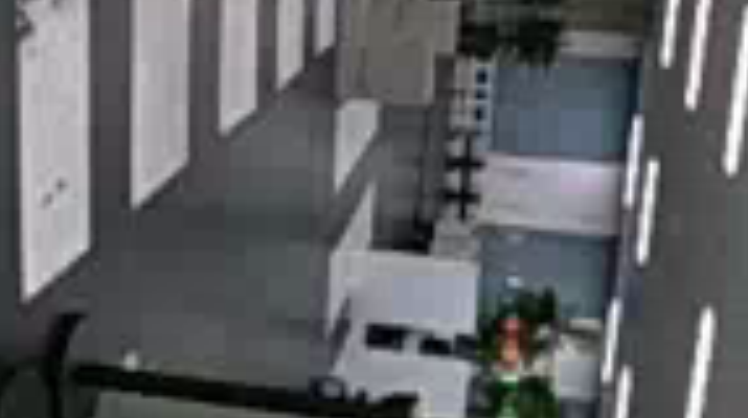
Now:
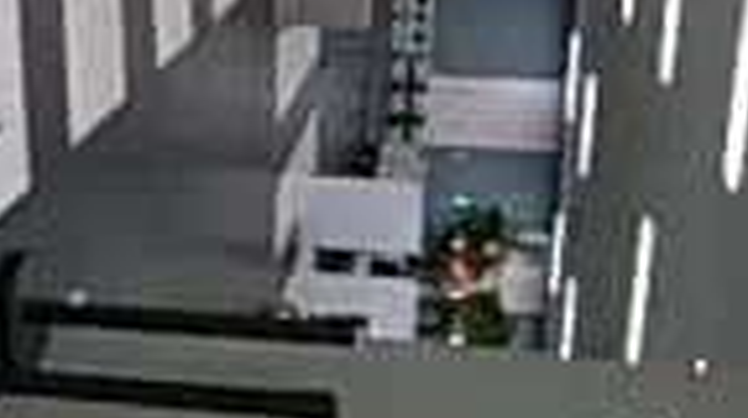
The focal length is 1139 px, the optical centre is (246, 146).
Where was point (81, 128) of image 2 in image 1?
[141, 190]
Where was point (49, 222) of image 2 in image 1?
[106, 284]
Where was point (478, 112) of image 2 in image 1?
[536, 193]
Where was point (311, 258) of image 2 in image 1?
[362, 333]
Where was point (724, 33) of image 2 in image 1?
out of view
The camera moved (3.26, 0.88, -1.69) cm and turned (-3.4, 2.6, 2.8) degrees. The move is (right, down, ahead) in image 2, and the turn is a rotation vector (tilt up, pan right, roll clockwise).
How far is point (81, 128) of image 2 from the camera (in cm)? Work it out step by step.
Match in image 1: (141, 190)
Lens distortion: small
With the camera's turn undone = (141, 190) rotated by (3.4, -2.6, -2.8) degrees = (89, 129)
Shift in x = 89 − 81 = 8 px, too small to triangulate
Depth by eye ≈ 343.1 cm
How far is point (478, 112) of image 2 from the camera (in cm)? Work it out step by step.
Match in image 1: (536, 193)
Lens distortion: small
With the camera's turn undone = (536, 193) rotated by (3.4, -2.6, -2.8) degrees = (482, 112)
Shift in x = 482 − 478 = 4 px, too small to triangulate
Depth by eye ≈ 1463.2 cm
